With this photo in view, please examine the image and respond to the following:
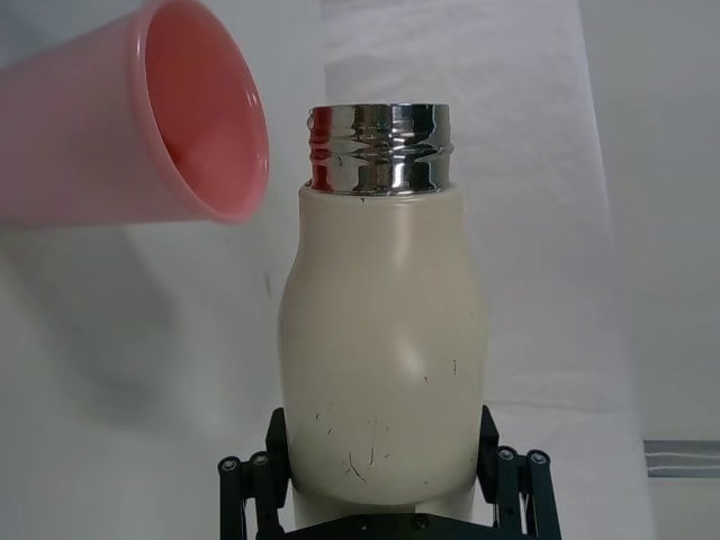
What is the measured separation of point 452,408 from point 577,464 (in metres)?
0.421

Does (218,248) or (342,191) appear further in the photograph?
(218,248)

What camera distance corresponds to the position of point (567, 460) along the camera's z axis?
0.471 m

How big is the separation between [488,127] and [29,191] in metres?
0.498

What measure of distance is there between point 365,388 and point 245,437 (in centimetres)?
19.2

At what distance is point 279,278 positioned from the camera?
35.8cm

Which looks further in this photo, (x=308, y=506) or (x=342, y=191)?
(x=308, y=506)

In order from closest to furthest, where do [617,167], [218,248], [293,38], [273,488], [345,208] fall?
[345,208], [273,488], [218,248], [293,38], [617,167]

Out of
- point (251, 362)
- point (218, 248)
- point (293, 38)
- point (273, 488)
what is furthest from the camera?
point (293, 38)

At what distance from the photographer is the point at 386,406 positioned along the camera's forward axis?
12.7cm

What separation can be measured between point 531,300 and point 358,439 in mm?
411

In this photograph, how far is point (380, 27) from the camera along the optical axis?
23.05 inches

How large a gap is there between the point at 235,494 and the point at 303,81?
42.0 cm

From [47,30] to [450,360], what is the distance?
204 mm

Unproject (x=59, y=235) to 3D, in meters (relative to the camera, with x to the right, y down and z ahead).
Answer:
(-0.121, -0.016, 0.174)

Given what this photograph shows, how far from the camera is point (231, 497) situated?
0.139 meters

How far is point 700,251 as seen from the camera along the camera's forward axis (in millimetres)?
680

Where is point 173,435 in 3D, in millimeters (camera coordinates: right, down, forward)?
(-97, 81, 224)

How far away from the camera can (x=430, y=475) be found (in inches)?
5.48

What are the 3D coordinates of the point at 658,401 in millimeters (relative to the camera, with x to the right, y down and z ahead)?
(445, 187, 662)

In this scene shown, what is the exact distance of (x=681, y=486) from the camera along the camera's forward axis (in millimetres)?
637

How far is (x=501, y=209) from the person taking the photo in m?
0.518
